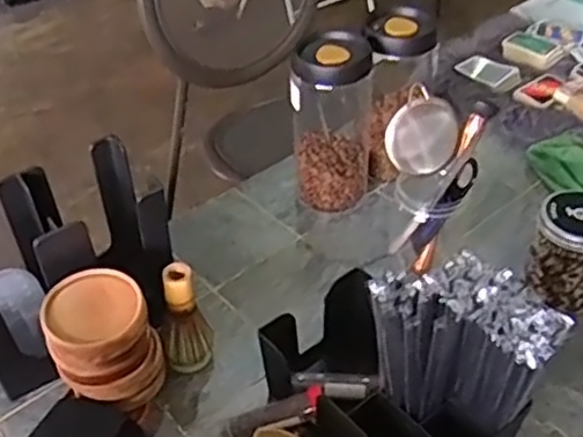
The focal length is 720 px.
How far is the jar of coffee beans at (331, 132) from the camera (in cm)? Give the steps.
Endpoints: (333, 29), (328, 213)
Actual size ≈ 24.5 cm
Size in the image = √((333 − 328)² + (213 − 29)²) = 184 px
Distance from the camera = focal length × actual size / size in the image = 720 × 24.5 / 184 = 95.9 cm
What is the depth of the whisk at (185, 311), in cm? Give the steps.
Endpoints: (186, 263), (189, 374)
Actual size ≈ 12.1 cm
Size in the image = √((189 − 186)² + (374 − 263)²) = 111 px
Distance from the camera = focal length × actual size / size in the image = 720 × 12.1 / 111 = 78.5 cm
